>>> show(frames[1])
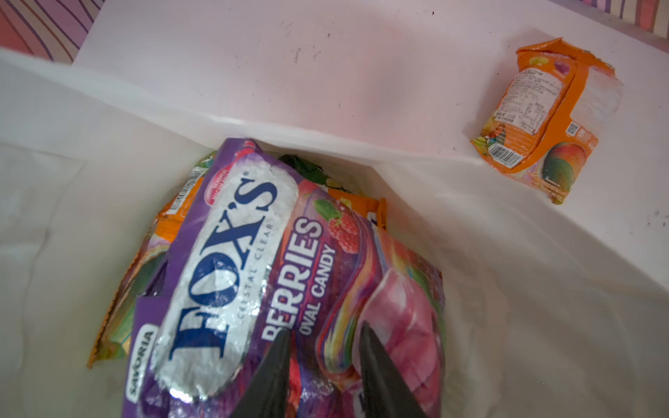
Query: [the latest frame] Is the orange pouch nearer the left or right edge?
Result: right
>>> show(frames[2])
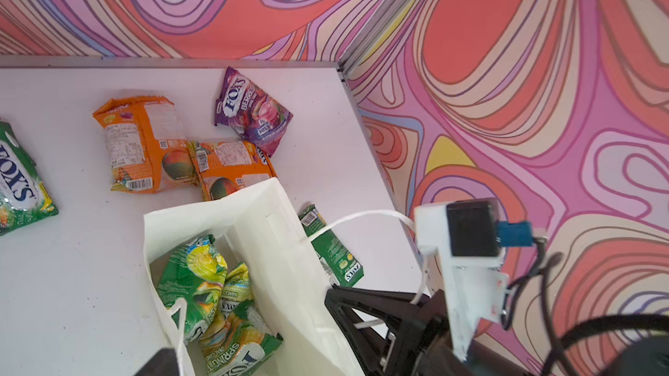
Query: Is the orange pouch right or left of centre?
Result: left
